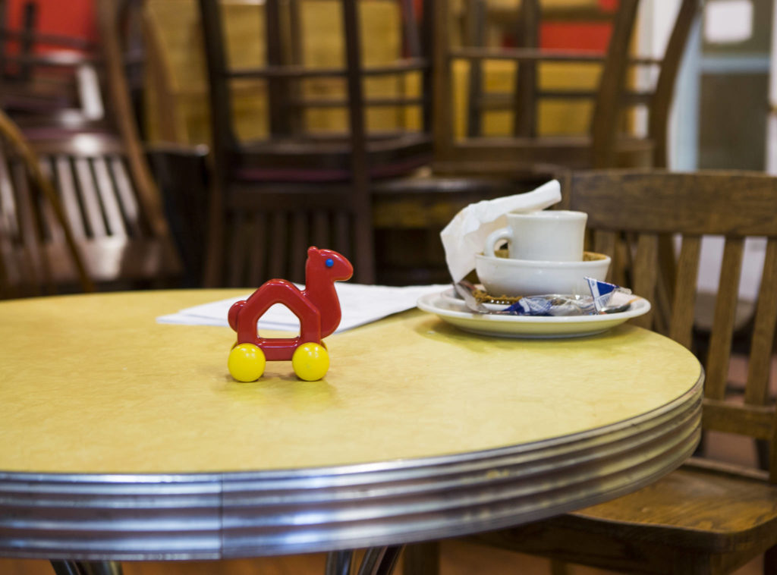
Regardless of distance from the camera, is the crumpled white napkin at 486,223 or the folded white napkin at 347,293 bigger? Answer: the folded white napkin
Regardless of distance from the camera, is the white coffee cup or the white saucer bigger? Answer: the white saucer
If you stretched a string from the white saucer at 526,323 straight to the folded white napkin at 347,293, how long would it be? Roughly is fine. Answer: approximately 0.4 m
